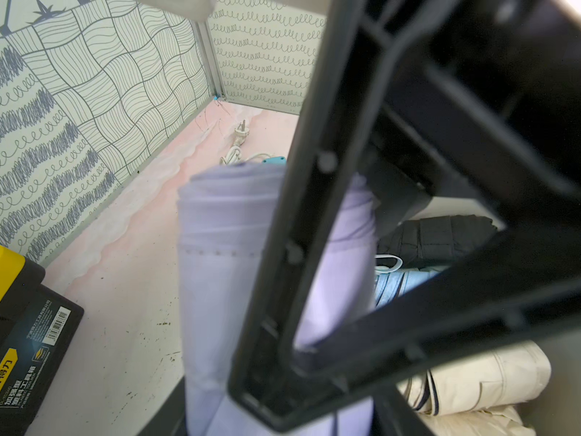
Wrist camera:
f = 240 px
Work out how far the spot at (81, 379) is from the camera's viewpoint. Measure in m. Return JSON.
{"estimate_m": 0.318}
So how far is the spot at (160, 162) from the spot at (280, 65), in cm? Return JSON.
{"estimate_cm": 38.4}
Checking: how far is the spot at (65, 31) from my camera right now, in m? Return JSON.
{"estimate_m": 0.383}
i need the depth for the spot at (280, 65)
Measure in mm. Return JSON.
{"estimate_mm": 635}
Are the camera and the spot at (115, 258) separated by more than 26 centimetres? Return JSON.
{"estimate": true}
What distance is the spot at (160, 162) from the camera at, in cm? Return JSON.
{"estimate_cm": 55.5}
